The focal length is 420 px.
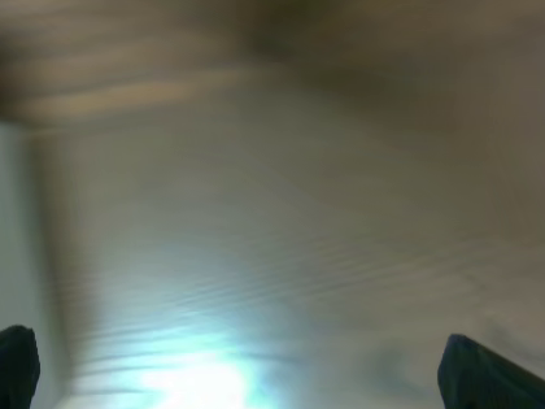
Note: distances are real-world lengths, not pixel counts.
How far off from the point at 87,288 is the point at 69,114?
0.11m

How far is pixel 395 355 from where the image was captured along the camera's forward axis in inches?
10.88

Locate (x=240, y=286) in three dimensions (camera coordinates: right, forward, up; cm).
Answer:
(-2.1, 26.9, -5.2)

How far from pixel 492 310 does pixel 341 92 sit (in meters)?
0.17

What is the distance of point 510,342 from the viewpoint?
279 millimetres

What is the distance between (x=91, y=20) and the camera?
0.839 ft

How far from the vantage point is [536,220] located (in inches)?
10.86

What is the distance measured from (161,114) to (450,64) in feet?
0.59

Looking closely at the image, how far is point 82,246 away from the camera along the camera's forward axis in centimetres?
26.3

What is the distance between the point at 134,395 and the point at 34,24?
9.80 inches

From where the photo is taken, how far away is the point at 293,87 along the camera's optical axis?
0.26 meters

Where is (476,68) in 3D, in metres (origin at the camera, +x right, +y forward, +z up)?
(0.124, 0.269, 0.083)

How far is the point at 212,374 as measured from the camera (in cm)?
27.1

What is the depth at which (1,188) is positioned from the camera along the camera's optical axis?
0.24 meters

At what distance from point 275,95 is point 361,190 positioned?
0.08m

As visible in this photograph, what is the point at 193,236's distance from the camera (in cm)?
26.6

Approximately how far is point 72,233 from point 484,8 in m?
0.29

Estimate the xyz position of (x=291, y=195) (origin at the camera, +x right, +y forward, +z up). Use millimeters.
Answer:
(11, 268, 6)
